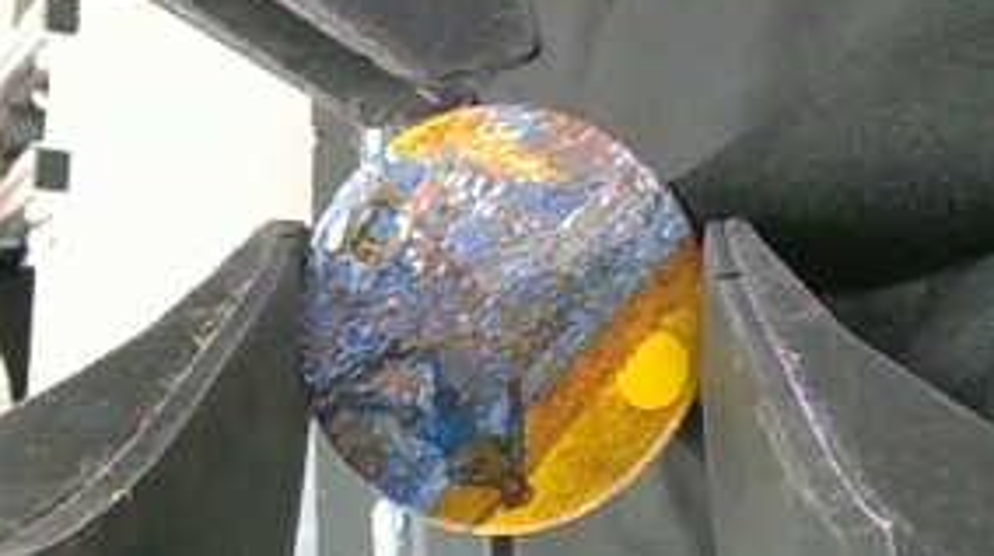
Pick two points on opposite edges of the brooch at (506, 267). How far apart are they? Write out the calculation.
Actual span: about 4.3 cm
Edges: (487, 532), (518, 107)
Apparent span = sqrt((518 - 487)^2 + (532 - 107)^2) = 426 px
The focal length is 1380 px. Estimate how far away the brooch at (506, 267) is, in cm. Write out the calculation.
Distance from the camera = focal length * actual span / apparent span = 1380 * 4.3 / 426 = 13.9 cm
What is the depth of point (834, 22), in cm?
34.3
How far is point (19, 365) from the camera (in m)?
1.05
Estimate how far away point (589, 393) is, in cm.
13.9
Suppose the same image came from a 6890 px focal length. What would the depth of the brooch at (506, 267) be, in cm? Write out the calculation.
Distance from the camera = focal length * actual span / apparent span = 6890 * 4.3 / 426 = 69.5 cm
